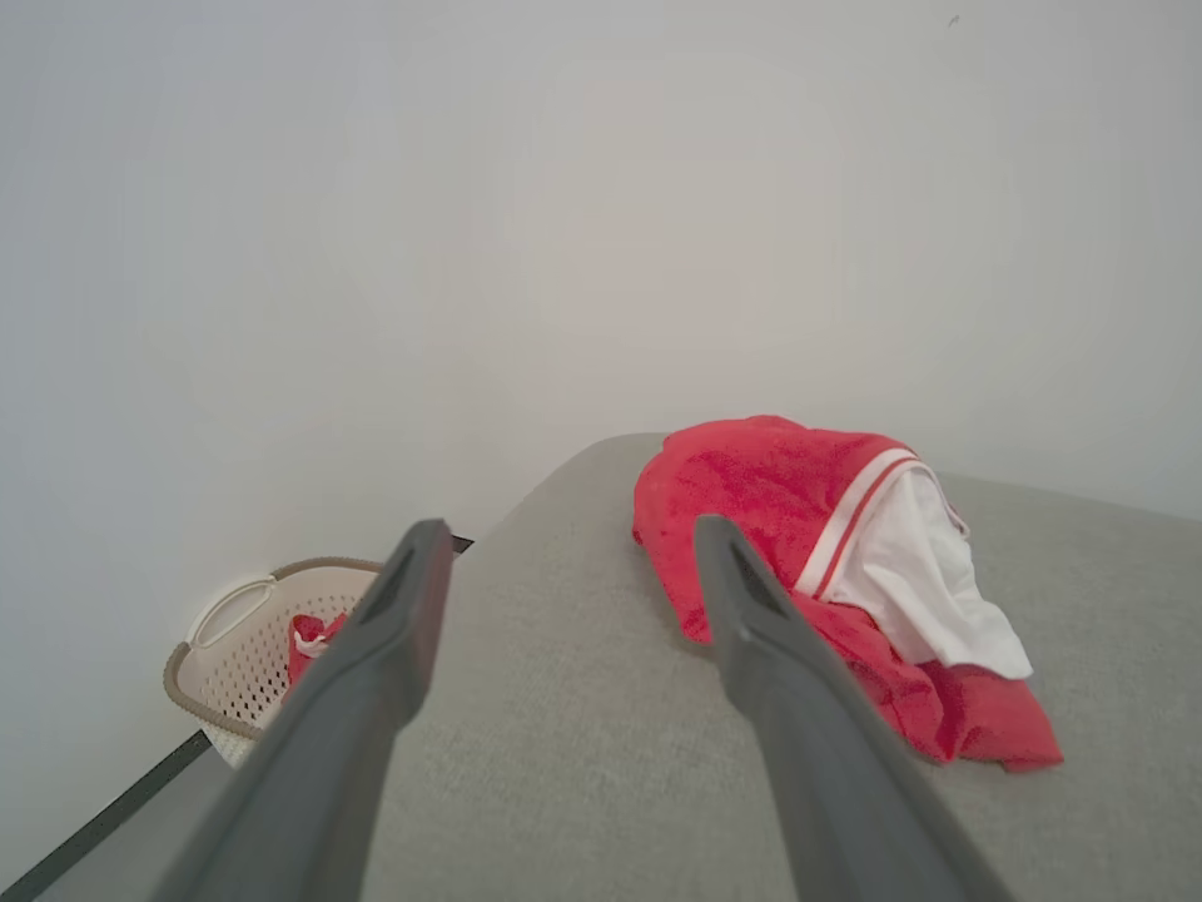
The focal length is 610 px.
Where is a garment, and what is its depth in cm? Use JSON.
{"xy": [785, 502], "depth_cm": 33.2}
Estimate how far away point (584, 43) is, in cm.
59.6
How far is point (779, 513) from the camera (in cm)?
33.2
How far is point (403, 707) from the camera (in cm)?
8.0
